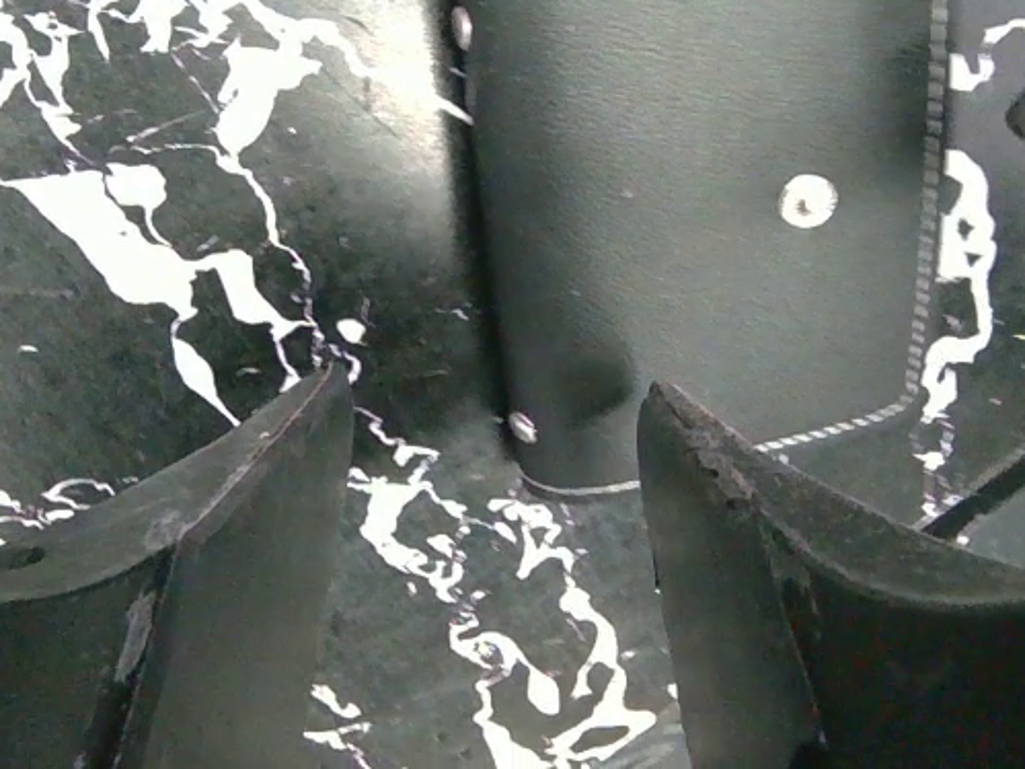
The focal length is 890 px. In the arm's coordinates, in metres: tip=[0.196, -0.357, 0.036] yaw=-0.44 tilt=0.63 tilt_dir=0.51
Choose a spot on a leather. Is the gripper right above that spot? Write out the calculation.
Leather: at (707, 54)
Spot straight below the gripper: (448, 343)
Error right in the image ≈ 0.036 m
Error up in the image ≈ 0.053 m
Image right, in the arm's axes = (cos(yaw), sin(yaw)) = (cos(-0.44), sin(-0.44)) = (0.905, -0.426)
Image up, in the arm's axes = (-sin(yaw), cos(yaw)) = (0.426, 0.905)
Move = error right · image right + error up · image up = 0.036 · (0.905, -0.426) + 0.053 · (0.426, 0.905) = (0.055, 0.033) m
Goal = tip + move = (0.196, -0.357) + (0.055, 0.033) = (0.251, -0.324) m
Length of the move = √(0.055² + 0.033²) = 0.064 m
Lined up (within 0.02 m)? 0.064 ≥ 0.02, so no
